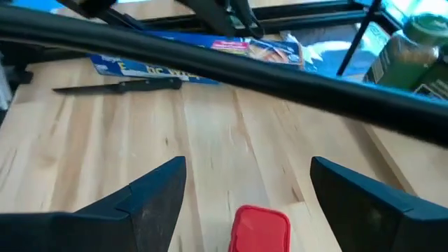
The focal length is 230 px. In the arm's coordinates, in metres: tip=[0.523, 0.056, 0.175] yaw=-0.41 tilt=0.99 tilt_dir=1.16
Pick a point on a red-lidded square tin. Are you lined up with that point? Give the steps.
Red-lidded square tin: at (260, 225)
Where the gripper would land, going straight down: (239, 219)
Gap right in the image ≈ 0.017 m
Gap up in the image ≈ -0.005 m
Image right, in the arm's axes = (cos(yaw), sin(yaw)) = (cos(-0.41), sin(-0.41)) = (0.917, -0.399)
Image up, in the arm's axes = (-sin(yaw), cos(yaw)) = (0.399, 0.917)
Move = gap right · image right + gap up · image up = 0.017 · (0.917, -0.399) + (-0.005) · (0.399, 0.917) = (0.014, -0.011) m
Goal = tip + move = (0.523, 0.056) + (0.014, -0.011) = (0.537, 0.045) m
Distance to move = √(0.014² + (-0.011)²) = 0.018 m
Lined up (within 0.02 m)? 0.018 < 0.02, so yes
